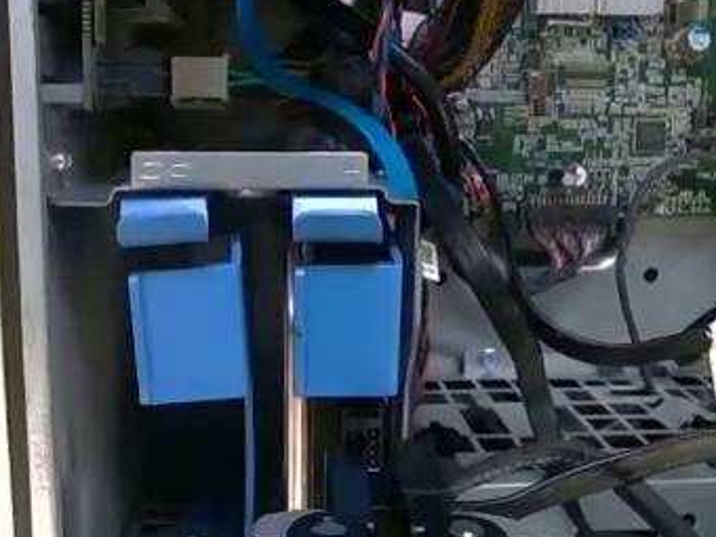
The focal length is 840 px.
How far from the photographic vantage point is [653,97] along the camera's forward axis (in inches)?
11.66

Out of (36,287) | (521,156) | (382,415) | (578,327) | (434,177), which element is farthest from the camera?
(578,327)

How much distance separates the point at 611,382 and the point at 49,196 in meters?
0.23

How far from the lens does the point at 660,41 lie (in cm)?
29.2

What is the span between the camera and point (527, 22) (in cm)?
28.6

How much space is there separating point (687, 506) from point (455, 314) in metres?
0.11

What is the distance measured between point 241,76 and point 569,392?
17.1 cm

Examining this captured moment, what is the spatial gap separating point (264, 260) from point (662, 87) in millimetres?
192

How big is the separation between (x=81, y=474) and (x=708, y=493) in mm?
170

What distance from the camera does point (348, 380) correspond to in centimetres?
16.3

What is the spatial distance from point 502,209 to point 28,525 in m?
0.20

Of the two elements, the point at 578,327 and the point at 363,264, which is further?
the point at 578,327

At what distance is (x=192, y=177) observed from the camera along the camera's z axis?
15.2 cm

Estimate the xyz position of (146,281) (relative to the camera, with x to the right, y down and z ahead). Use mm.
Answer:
(-40, 2, 154)

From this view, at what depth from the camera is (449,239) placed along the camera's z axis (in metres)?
0.20

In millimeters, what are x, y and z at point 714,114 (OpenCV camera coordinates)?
(127, -55, 300)

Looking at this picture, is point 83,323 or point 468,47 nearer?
point 83,323

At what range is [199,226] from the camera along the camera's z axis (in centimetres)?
15.1

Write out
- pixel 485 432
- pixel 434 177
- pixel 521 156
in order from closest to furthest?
1. pixel 434 177
2. pixel 485 432
3. pixel 521 156

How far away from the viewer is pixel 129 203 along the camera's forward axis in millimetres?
152

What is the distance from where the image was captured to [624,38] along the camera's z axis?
289mm

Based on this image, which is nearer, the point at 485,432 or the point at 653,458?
the point at 653,458

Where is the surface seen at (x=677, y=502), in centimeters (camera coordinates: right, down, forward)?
(8.9, 6.5, 24.1)
